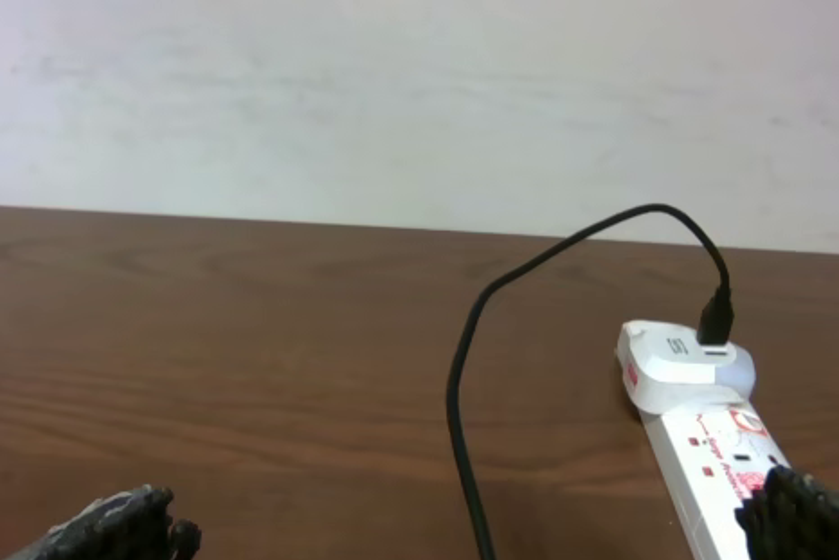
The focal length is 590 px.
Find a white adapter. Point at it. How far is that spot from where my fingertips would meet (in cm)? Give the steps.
Where the fingertips would meet: at (443, 535), depth ≈ 9.5 cm
White adapter: at (688, 380), depth ≈ 34.9 cm
Ahead = object depth - fingertip depth = 34.9 - 9.5 = 25.4 cm
Right of the fingertips ≈ 14.6 cm
Down from the fingertips ≈ 0.1 cm
Distance = sqrt(ahead^2 + right^2 + down^2) = sqrt(25.4^2 + 14.6^2 + 0.1^2) = 29.3 cm
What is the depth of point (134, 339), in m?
0.42
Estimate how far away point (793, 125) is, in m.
0.55
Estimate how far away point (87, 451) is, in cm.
33.0
